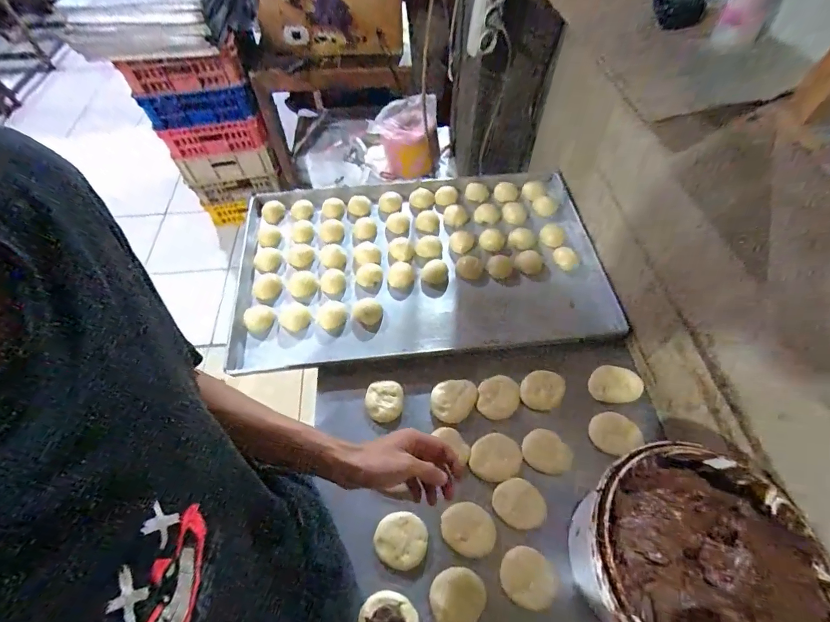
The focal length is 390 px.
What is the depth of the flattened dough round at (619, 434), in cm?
62.6
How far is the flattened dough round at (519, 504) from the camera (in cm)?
56.4
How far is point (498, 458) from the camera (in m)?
0.61
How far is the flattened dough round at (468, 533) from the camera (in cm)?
54.6
